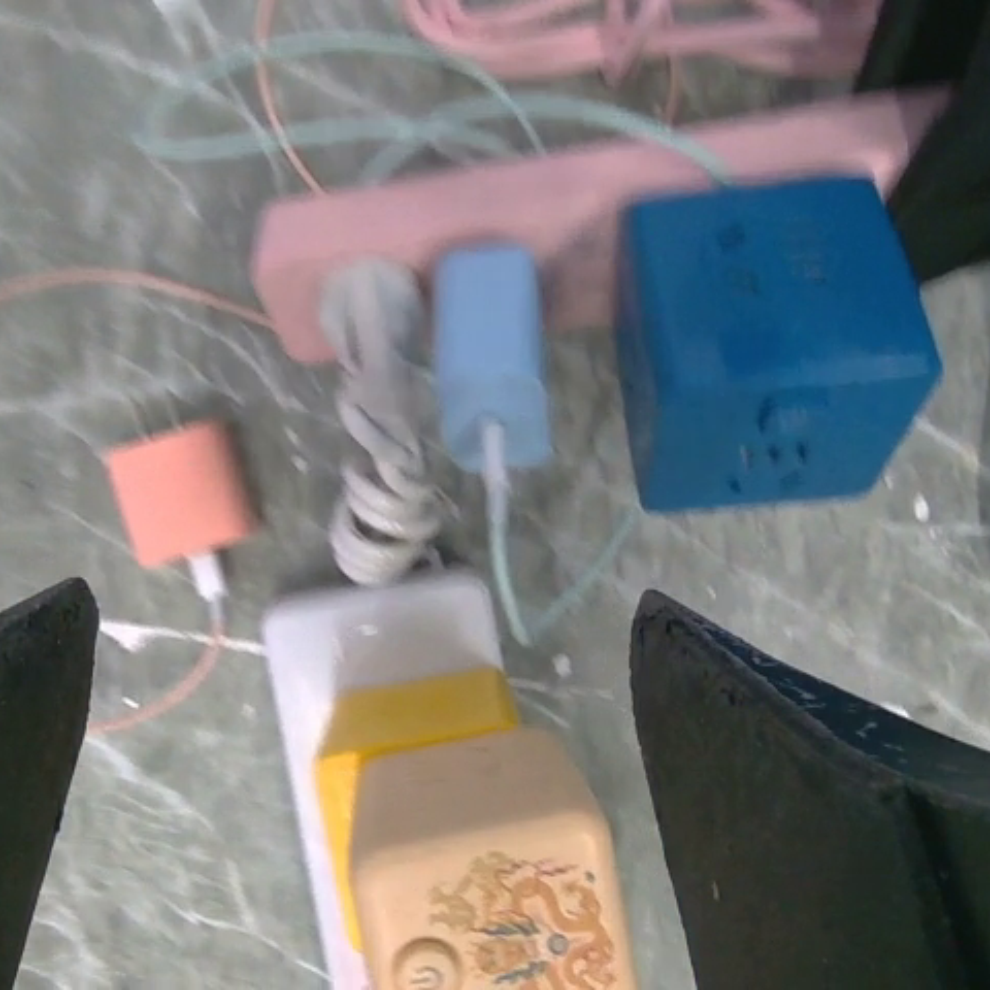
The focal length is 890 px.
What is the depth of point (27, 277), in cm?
32.6
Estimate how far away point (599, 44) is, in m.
0.32
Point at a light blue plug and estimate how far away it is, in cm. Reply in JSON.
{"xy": [489, 361], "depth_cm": 21.4}
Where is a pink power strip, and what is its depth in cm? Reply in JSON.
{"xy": [545, 201], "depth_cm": 23.3}
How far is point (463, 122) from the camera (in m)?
0.32
